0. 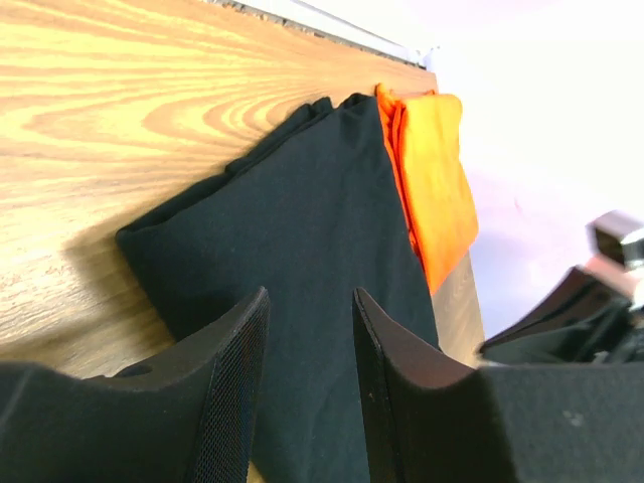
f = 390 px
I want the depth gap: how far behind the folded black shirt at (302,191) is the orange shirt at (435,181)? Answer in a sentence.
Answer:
From the camera, the orange shirt at (435,181) is more distant than the folded black shirt at (302,191) by 0.195 m.
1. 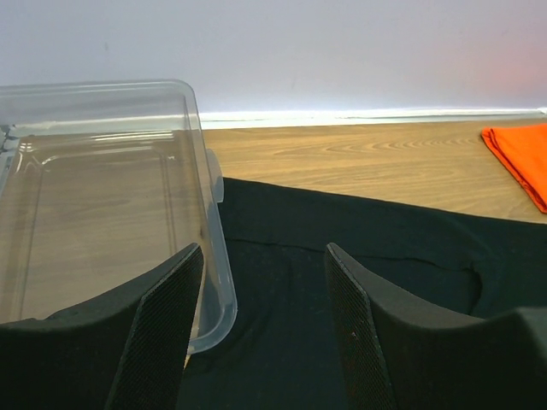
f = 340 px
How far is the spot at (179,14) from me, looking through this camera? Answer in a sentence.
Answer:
As far as I can tell, the spot at (179,14) is 0.484 m from the camera.
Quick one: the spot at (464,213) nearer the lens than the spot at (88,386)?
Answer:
No
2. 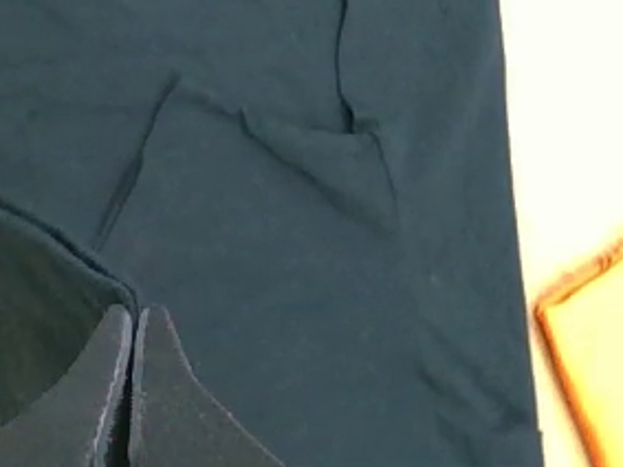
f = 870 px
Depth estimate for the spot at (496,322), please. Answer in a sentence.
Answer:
The z-distance from the camera to the spot at (496,322) is 0.494 m.
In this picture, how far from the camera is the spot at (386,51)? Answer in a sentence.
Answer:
The distance between the lens and the spot at (386,51) is 0.468 m.
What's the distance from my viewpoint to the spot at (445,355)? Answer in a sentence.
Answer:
The camera is separated from the spot at (445,355) by 0.476 m.
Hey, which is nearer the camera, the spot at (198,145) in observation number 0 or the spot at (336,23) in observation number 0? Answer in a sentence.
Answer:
Comparing the spot at (198,145) in observation number 0 and the spot at (336,23) in observation number 0, the smaller distance from the camera belongs to the spot at (198,145) in observation number 0.
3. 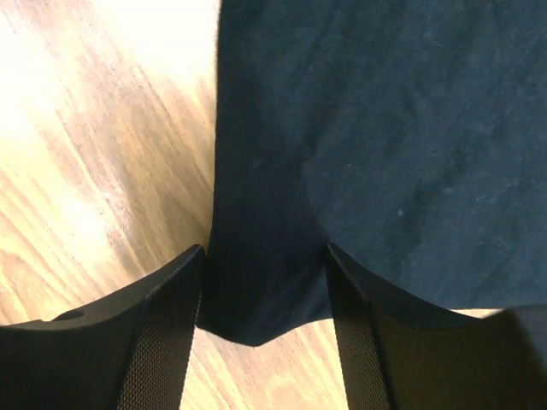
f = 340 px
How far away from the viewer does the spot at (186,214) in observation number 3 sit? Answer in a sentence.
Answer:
The z-distance from the camera to the spot at (186,214) in observation number 3 is 0.143 m.
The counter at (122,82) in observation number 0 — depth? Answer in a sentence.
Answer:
The counter at (122,82) in observation number 0 has a depth from the camera of 0.166 m.
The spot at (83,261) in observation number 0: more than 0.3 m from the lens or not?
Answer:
No
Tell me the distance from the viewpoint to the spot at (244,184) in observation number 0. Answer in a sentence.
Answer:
From where the picture was taken, the spot at (244,184) in observation number 0 is about 0.216 m away.
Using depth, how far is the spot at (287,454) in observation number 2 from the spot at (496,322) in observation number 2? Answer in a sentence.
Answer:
Measured in 3D, the distance from the spot at (287,454) in observation number 2 to the spot at (496,322) in observation number 2 is 0.141 m.
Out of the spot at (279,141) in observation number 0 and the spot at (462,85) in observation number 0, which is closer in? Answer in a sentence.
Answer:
Checking the spot at (279,141) in observation number 0 against the spot at (462,85) in observation number 0, the one with less depth is the spot at (279,141) in observation number 0.
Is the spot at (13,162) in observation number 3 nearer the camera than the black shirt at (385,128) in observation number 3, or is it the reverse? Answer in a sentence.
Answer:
The nearer to the camera, of the spot at (13,162) in observation number 3 and the black shirt at (385,128) in observation number 3, is the spot at (13,162) in observation number 3.
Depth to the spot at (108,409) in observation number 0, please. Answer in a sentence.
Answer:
Seen from the camera, the spot at (108,409) in observation number 0 lies at a depth of 0.046 m.
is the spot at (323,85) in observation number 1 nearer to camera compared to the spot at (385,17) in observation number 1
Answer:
No
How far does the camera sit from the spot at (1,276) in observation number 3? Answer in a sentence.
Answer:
Measured from the camera, the spot at (1,276) in observation number 3 is 0.130 m away.
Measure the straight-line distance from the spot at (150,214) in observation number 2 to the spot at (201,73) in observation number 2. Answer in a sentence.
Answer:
A straight line from the spot at (150,214) in observation number 2 to the spot at (201,73) in observation number 2 would be 0.073 m long.
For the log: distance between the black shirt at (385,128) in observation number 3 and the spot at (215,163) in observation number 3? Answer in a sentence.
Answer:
The black shirt at (385,128) in observation number 3 and the spot at (215,163) in observation number 3 are 0.079 m apart.
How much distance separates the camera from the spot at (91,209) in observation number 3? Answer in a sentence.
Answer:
The spot at (91,209) in observation number 3 lies at roughly 0.132 m from the camera.
